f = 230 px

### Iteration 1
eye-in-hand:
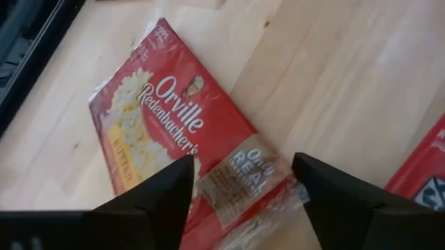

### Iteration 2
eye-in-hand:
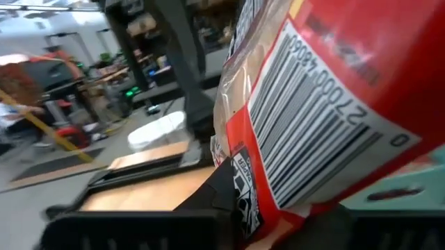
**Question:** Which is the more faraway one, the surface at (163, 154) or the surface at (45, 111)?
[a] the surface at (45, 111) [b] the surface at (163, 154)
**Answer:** [a] the surface at (45, 111)

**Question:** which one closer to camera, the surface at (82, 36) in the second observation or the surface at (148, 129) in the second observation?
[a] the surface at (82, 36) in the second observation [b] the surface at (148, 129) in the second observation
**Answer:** [b] the surface at (148, 129) in the second observation

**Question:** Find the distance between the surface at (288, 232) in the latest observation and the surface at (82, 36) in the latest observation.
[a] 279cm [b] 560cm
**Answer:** [b] 560cm

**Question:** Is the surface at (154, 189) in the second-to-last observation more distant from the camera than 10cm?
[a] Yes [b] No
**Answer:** [b] No

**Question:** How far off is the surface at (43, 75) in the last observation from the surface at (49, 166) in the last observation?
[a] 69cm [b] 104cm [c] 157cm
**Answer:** [c] 157cm

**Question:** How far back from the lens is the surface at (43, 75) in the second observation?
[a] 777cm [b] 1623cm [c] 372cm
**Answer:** [c] 372cm

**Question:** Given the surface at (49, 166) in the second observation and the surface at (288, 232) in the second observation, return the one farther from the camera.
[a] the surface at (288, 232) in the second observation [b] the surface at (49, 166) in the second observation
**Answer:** [b] the surface at (49, 166) in the second observation

